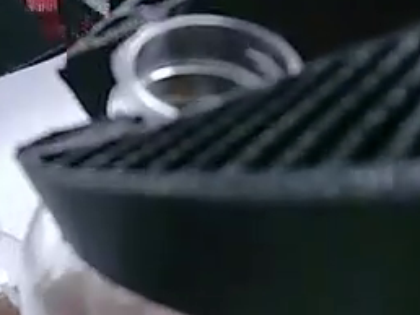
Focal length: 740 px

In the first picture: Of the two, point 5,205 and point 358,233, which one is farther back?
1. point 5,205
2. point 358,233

1

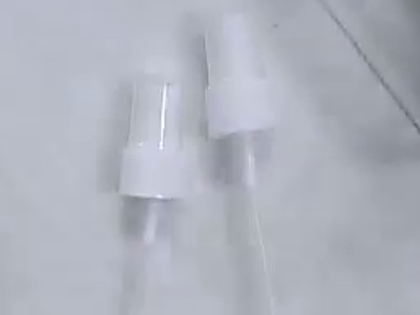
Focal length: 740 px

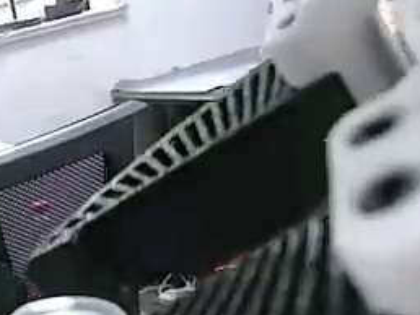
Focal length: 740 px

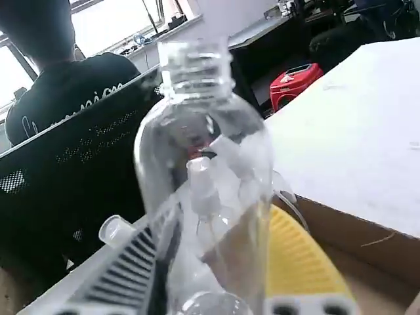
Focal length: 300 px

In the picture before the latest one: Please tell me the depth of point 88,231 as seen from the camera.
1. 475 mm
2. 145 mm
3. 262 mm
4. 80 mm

2

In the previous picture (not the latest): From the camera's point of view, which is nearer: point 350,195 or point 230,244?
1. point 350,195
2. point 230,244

1

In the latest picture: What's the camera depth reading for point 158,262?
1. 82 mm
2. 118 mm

2

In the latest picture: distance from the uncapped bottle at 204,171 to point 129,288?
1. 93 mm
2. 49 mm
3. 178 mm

2

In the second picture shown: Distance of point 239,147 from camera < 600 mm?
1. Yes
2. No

1

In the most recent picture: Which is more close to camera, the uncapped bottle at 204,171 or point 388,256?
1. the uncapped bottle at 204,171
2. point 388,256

1

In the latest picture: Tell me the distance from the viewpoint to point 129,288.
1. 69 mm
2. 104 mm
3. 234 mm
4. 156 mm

2

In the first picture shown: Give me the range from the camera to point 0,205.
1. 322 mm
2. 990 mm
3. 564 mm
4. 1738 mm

1

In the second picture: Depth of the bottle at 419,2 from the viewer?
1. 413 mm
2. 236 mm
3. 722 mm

2

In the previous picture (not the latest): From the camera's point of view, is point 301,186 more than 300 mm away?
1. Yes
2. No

2

